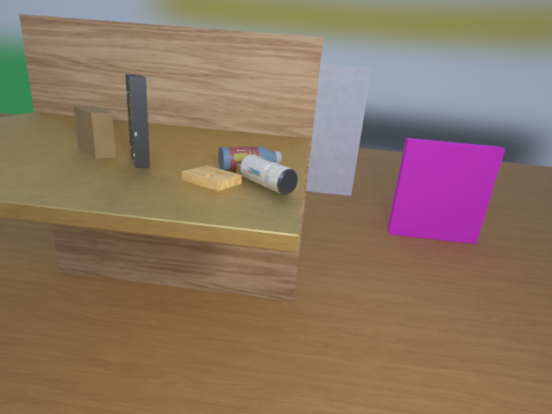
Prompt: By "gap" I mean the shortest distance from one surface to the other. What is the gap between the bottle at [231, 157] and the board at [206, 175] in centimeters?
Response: 3 centimeters

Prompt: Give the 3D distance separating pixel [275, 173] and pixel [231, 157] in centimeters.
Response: 17 centimeters

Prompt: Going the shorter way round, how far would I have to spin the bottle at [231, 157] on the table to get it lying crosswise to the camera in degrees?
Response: 22°

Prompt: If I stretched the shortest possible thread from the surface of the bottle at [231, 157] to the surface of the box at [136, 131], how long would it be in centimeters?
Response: 15 centimeters

